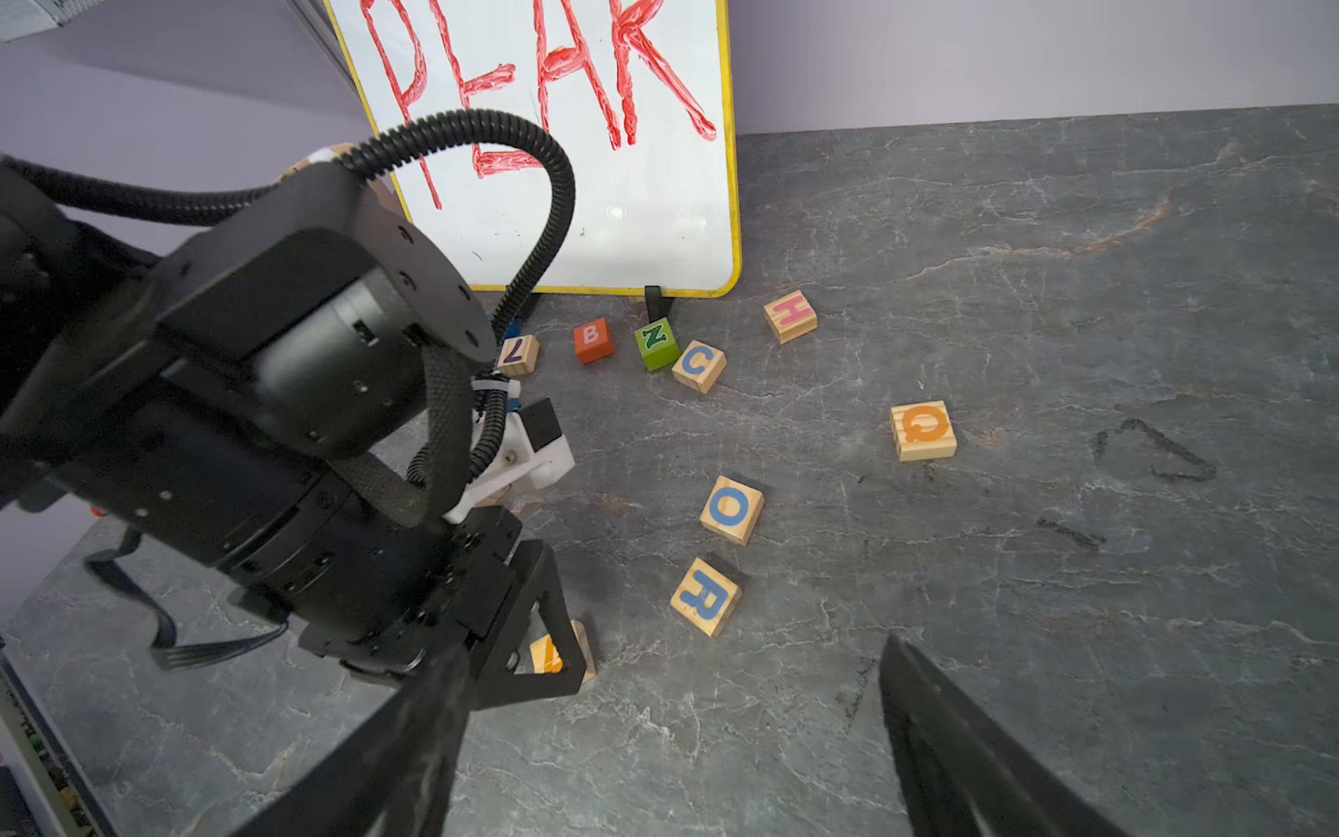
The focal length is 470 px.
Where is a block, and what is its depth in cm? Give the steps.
Location: (704, 600)
Opposite edges: (682, 581), (729, 615)
Size in the image = sqrt((729 - 682)^2 + (615 - 581)^2) = 58 px
Physical size: about 3.1 cm
Distance = focal length * physical size / size in the image = 470 * 3.1 / 58 = 25.1 cm
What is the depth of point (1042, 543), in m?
0.246
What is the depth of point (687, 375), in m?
0.349
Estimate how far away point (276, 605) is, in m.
0.148
